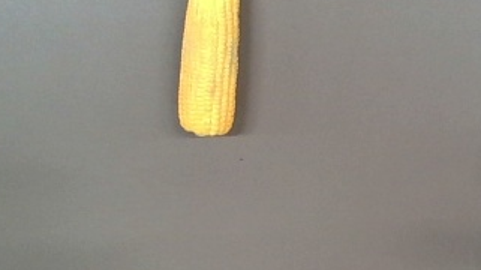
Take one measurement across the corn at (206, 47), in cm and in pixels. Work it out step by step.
Physical size ≈ 4.8 cm
Endpoints: (183, 46), (237, 49)
Size in the image = √((237 − 183)² + (49 − 46)²) = 54 px
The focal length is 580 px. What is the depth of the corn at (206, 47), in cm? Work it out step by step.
Depth = focal length × physical size / size in the image = 580 × 4.8 / 54 = 51.6 cm
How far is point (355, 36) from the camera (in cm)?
54.4
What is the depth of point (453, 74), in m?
0.554
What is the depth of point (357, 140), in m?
0.570
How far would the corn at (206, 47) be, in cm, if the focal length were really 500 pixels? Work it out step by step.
Depth = focal length × physical size / size in the image = 500 × 4.8 / 54 = 44.4 cm
